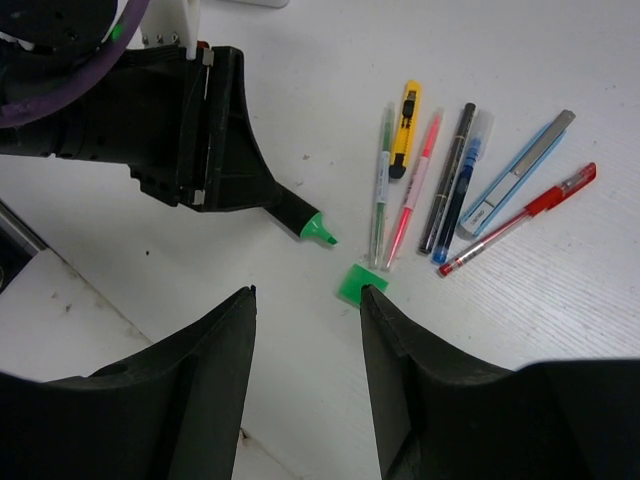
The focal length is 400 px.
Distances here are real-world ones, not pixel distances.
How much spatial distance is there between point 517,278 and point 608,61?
8.51 inches

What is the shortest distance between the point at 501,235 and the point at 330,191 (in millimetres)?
142

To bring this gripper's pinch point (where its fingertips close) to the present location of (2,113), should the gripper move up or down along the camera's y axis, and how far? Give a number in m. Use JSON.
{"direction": "up", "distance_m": 0.068}

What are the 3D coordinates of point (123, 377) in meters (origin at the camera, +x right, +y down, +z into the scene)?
(-0.035, 0.023, 0.068)

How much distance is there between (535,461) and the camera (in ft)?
0.115

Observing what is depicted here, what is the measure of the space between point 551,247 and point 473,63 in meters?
0.183

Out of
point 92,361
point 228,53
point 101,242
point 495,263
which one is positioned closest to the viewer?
point 228,53

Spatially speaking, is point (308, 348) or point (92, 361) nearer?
point (308, 348)

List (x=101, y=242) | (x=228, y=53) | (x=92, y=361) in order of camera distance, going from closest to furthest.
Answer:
1. (x=228, y=53)
2. (x=92, y=361)
3. (x=101, y=242)

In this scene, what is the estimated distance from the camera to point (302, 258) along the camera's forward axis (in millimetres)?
328

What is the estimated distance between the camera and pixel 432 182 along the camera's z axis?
33.1cm

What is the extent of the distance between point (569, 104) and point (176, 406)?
1.262ft

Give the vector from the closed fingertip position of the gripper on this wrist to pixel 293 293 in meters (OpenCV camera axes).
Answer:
(-0.018, 0.022, 0.170)

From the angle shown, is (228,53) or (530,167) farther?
(530,167)

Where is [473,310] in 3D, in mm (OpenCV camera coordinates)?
(113, 50, 294)

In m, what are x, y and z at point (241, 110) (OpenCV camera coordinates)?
(-0.050, -0.083, 0.247)

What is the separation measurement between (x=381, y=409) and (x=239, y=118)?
0.666ft

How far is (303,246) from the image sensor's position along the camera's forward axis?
13.02 inches

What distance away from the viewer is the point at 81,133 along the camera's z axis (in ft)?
0.635

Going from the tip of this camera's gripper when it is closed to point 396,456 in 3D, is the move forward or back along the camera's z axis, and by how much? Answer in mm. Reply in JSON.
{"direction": "back", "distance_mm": 67}

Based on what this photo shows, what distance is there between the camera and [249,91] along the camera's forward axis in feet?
1.283

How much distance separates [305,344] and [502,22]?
348 mm

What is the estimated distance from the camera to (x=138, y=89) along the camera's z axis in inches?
8.20

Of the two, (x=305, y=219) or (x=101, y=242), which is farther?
(x=101, y=242)

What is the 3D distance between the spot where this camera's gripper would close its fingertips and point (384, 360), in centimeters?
5.8

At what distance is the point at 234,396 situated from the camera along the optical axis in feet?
0.371

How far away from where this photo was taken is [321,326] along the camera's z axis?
0.308 m
